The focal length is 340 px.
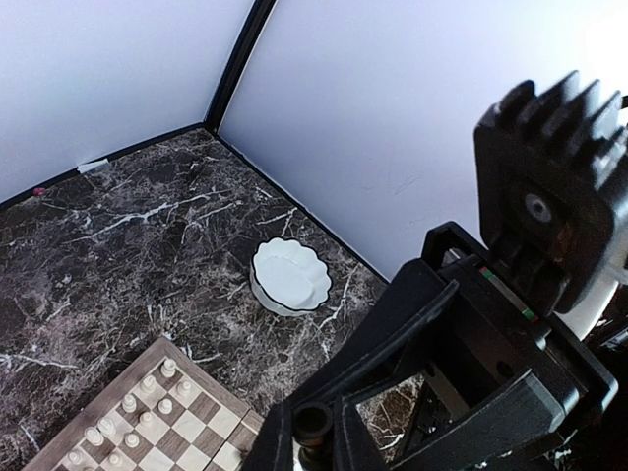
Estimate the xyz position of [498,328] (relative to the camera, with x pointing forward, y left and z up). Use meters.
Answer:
(0.100, -0.063, -0.031)

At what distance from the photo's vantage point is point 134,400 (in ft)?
1.015

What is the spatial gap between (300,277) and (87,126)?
0.459m

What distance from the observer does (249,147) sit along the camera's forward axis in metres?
0.802

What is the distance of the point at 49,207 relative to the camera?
420 mm

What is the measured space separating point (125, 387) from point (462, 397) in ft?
1.161

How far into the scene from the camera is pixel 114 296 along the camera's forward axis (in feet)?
1.320

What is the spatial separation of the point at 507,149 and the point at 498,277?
2.71 inches

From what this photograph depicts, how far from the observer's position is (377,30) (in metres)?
0.543

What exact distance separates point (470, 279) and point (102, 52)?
1.843 ft

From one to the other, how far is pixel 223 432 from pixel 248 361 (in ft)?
0.388

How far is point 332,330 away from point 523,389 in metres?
0.483

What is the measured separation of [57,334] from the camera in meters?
0.326

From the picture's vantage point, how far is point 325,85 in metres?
0.645

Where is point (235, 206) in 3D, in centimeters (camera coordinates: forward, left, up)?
(62.6, 14.7, 5.5)

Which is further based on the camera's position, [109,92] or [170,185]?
[170,185]

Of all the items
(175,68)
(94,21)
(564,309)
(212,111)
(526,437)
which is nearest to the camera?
(526,437)

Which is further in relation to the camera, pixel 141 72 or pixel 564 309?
pixel 141 72

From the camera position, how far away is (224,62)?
0.682 meters

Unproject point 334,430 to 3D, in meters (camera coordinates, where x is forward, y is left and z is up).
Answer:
(0.073, -0.005, -0.047)

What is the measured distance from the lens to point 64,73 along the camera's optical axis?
363mm

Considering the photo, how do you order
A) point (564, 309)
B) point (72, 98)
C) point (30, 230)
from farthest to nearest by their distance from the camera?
point (72, 98), point (30, 230), point (564, 309)

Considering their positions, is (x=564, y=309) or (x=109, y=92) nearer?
(x=564, y=309)
